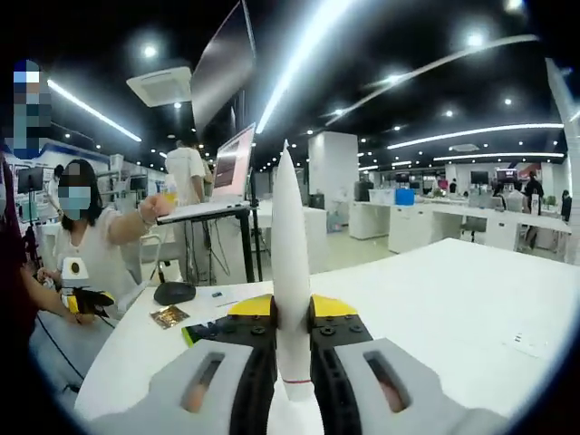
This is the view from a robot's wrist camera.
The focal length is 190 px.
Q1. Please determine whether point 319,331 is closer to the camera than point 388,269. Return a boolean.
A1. True

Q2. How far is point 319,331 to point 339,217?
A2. 445 centimetres.

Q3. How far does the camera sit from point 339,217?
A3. 439 centimetres.

